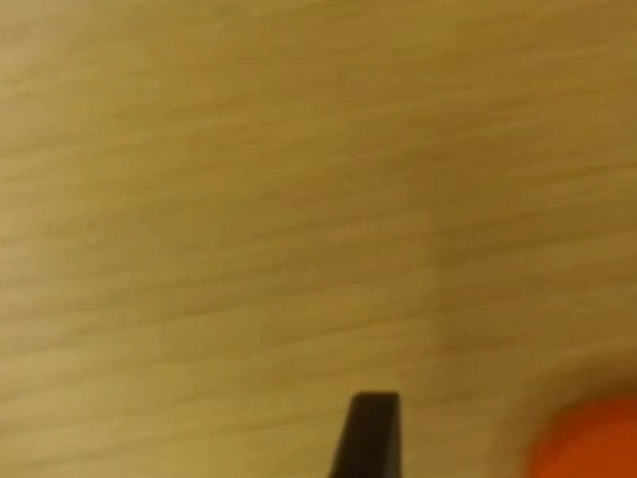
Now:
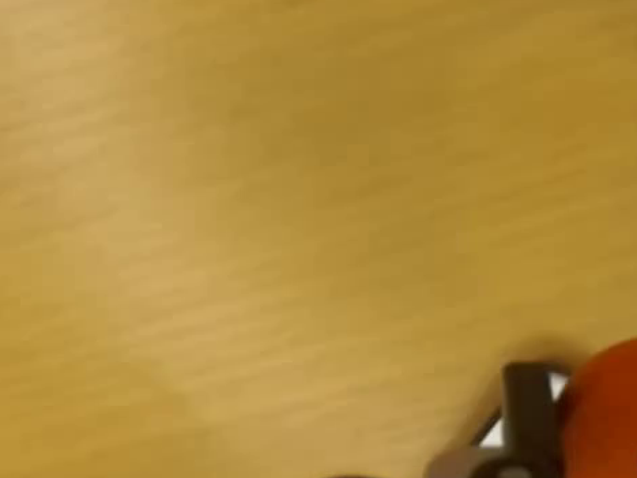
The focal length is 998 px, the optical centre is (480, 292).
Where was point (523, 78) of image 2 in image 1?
out of view
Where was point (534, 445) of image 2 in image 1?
on the gripper
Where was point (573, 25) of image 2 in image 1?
out of view
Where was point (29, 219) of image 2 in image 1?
out of view
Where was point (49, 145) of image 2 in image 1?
out of view
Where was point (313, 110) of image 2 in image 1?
out of view
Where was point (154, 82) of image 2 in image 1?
out of view
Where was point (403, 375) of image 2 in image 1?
out of view
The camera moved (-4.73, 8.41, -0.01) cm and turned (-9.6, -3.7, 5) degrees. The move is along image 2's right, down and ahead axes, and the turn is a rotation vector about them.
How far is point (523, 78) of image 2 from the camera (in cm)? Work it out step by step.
Match in image 1: out of view, so can't triangulate
Depth ≈ 21.5 cm
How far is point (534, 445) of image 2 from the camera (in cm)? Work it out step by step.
Match in image 1: it moves with the camera, so can't triangulate
Depth ≈ 13.5 cm
